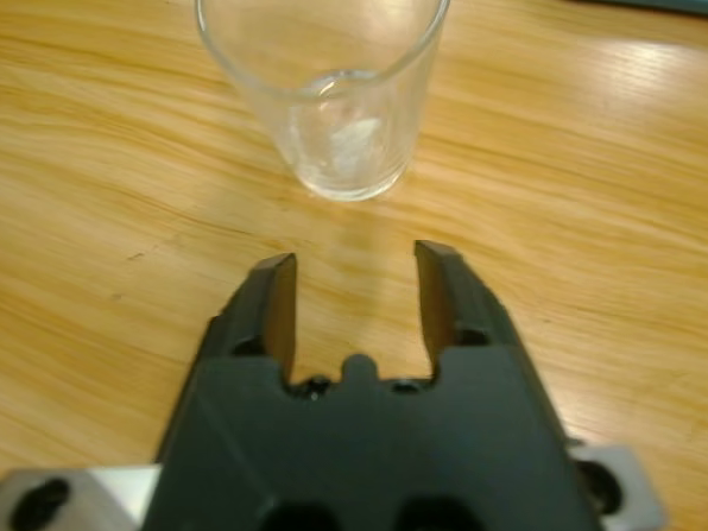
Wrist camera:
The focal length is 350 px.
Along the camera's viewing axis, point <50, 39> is 21 centimetres out.
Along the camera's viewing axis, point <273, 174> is 18 centimetres out.
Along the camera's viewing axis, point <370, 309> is 16 centimetres out.
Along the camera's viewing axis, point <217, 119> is 19 centimetres out.
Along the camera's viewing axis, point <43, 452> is 17 centimetres out.
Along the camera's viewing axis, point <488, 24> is 18 centimetres out.
